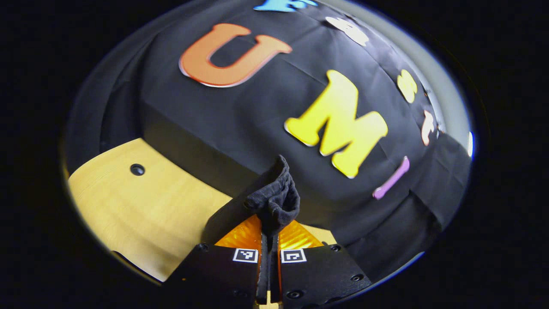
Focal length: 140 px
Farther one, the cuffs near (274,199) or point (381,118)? Point (381,118)
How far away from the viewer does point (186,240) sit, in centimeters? About 24.1 cm
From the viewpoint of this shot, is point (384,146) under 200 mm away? No
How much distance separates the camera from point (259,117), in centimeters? About 36.3 cm
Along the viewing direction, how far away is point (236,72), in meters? About 0.305 m
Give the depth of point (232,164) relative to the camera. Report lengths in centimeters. About 40.5 cm
